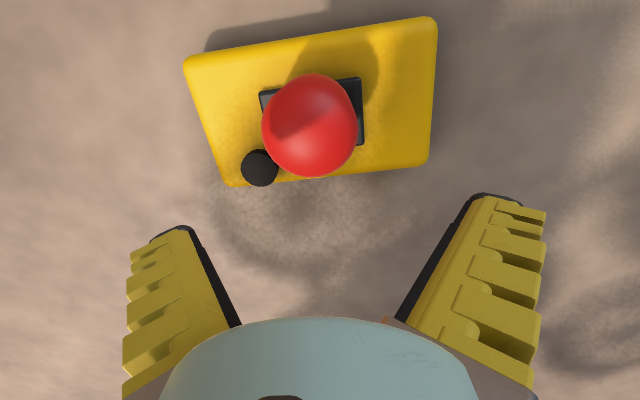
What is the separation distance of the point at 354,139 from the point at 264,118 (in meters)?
0.064

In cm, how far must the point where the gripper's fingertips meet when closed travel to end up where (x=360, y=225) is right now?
24.4

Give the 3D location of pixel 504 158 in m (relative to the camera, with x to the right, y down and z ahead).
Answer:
(0.213, -0.048, 0.300)

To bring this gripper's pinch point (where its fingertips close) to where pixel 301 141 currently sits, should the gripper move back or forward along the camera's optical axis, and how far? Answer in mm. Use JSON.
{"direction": "forward", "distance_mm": 56}

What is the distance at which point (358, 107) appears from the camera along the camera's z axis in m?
0.226

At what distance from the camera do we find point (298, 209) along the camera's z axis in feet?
1.130

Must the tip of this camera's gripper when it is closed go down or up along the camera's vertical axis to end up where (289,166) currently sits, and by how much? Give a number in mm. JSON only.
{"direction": "up", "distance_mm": 41}

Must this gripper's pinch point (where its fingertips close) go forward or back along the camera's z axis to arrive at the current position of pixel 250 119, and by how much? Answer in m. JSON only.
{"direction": "forward", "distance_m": 0.125}

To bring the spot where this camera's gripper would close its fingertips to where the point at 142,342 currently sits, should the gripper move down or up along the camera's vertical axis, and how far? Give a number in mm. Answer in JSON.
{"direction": "down", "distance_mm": 18}

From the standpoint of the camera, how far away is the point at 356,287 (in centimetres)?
41.6

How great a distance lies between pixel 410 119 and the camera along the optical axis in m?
0.238

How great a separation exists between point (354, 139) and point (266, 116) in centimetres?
6.3

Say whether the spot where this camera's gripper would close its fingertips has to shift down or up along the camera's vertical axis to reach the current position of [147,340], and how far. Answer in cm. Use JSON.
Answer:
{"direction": "down", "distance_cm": 1.8}

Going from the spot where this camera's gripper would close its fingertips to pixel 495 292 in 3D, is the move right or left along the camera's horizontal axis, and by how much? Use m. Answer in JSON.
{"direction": "right", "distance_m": 0.040}

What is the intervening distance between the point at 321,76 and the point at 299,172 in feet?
0.254

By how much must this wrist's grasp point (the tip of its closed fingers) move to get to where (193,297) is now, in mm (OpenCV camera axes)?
(-40, 11, -42)

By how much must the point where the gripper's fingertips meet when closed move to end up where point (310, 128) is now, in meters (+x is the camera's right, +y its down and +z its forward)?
(-0.009, -0.063, 0.052)

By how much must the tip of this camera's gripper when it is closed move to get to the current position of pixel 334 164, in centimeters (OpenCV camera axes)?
(0.7, -4.2, 7.0)

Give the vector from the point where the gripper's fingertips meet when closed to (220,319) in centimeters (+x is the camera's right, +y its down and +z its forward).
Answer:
(-3.0, 1.5, -4.8)

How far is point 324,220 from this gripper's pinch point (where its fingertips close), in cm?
23.5
